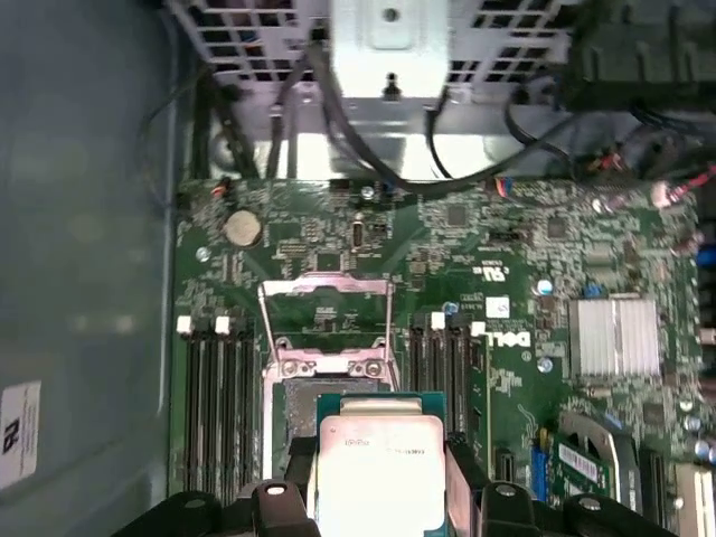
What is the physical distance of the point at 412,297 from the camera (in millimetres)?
254

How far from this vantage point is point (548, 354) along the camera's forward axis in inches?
9.89

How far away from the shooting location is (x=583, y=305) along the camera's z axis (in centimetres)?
24.3

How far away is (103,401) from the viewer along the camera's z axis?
18.7 cm

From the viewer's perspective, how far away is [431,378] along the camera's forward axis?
246mm

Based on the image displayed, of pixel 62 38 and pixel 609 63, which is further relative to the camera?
pixel 609 63

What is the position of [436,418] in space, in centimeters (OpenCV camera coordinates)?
(2.8, 5.0, 15.1)

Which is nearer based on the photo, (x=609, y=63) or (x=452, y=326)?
(x=609, y=63)

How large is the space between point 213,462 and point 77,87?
0.193 metres

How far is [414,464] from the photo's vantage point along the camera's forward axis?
14.8cm

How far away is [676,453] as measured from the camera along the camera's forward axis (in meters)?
0.247

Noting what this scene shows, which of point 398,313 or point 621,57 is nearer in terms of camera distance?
point 621,57

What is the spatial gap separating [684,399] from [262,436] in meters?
0.239

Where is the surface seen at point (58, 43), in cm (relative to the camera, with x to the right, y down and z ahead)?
(-10.9, -8.4, 16.1)

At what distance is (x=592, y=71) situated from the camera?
0.188 m

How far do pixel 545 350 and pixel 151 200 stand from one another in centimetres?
23.1

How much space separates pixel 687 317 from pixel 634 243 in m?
0.052

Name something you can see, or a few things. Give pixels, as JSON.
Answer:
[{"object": "cpu cover", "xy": [324, 282]}]
